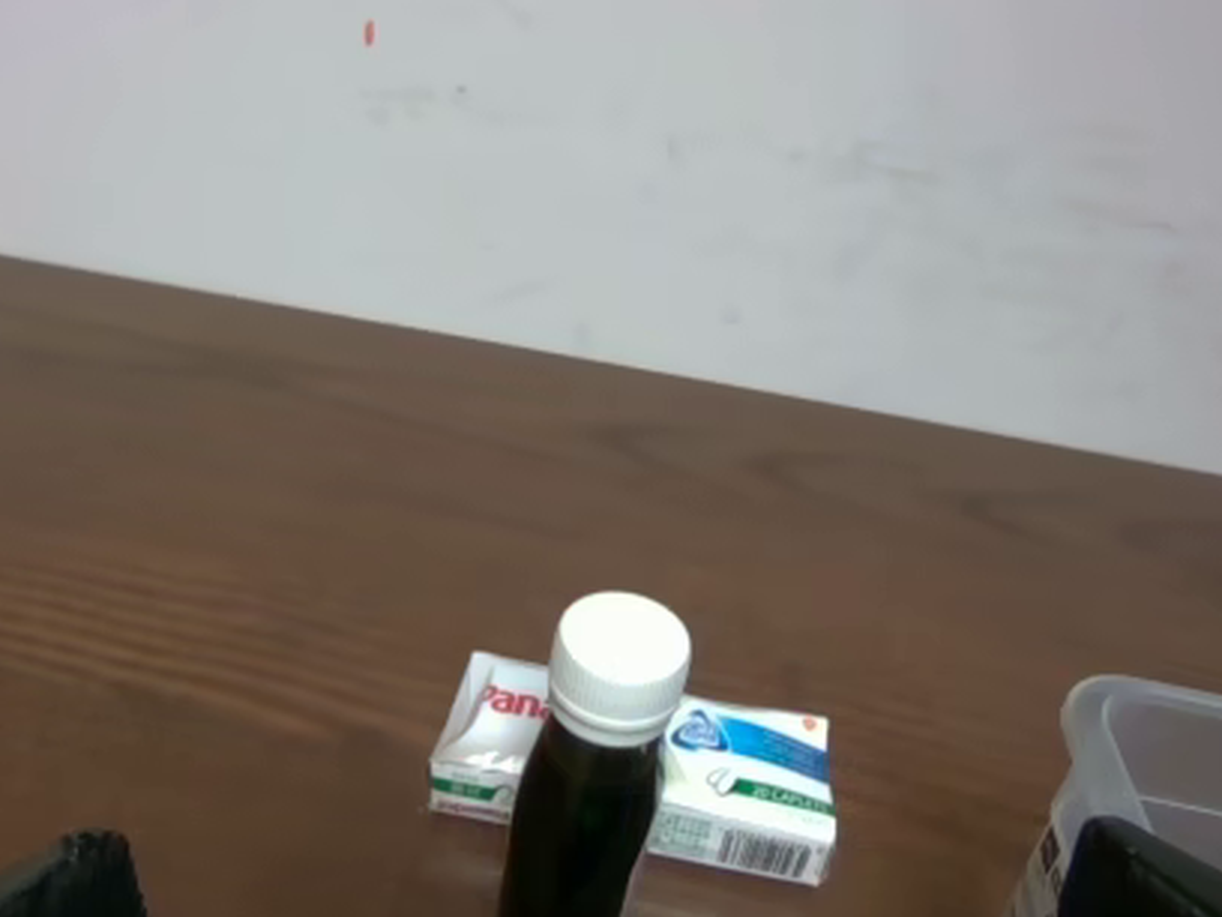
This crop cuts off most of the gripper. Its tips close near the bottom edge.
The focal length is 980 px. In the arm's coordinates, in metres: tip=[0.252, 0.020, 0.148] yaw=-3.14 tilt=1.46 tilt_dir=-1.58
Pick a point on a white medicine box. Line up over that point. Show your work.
White medicine box: at (738, 783)
Spot straight below the gripper: below the image
Error right in the image ≈ 0.069 m
Error up in the image ≈ 0.140 m
Image right, in the arm's axes = (cos(yaw), sin(yaw)) = (cos(-3.14), sin(-3.14)) = (-1.000, -0.002)
Image up, in the arm's axes = (-sin(yaw), cos(yaw)) = (0.002, -1.000)
Move = error right × image right + error up × image up = 0.069 × (-1.000, -0.002) + 0.140 × (0.002, -1.000) = (-0.069, -0.140) m
Goal = tip + move = (0.252, 0.020) + (-0.069, -0.140) = (0.183, -0.120) m
Length of the move = √((-0.069)² + (-0.140)²) = 0.156 m
Lined up before the move (within 0.02 m)? 0.156 ≥ 0.02, so no
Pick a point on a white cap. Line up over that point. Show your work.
White cap: at (621, 660)
Spot straight below the gripper: below the image
Error right in the image ≈ 0.019 m
Error up in the image ≈ 0.097 m
Image right, in the arm's axes = (cos(yaw), sin(yaw)) = (cos(-3.14), sin(-3.14)) = (-1.000, -0.002)
Image up, in the arm's axes = (-sin(yaw), cos(yaw)) = (0.002, -1.000)
Move = error right × image right + error up × image up = 0.019 × (-1.000, -0.002) + 0.097 × (0.002, -1.000) = (-0.019, -0.097) m
Goal = tip + move = (0.252, 0.020) + (-0.019, -0.097) = (0.233, -0.077) m
Length of the move = √((-0.019)² + (-0.097)²) = 0.099 m
Lined up before the move (within 0.02 m)? 0.099 ≥ 0.02, so no
